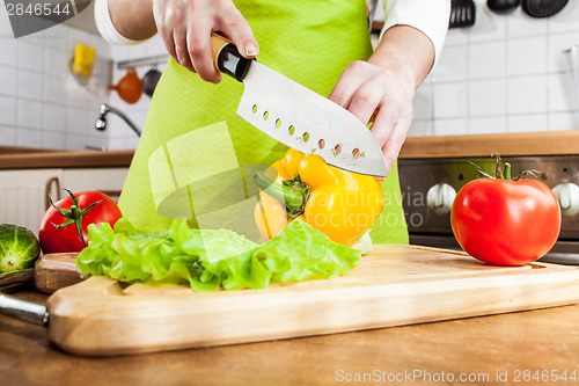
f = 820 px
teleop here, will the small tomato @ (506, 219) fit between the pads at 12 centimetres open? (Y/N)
Y
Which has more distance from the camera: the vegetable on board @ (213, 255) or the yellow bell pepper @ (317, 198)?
the yellow bell pepper
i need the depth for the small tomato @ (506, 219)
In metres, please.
0.614 metres
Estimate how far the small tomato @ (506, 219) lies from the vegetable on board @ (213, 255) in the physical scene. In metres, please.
0.238 metres
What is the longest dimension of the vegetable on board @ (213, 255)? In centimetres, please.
17.3 centimetres
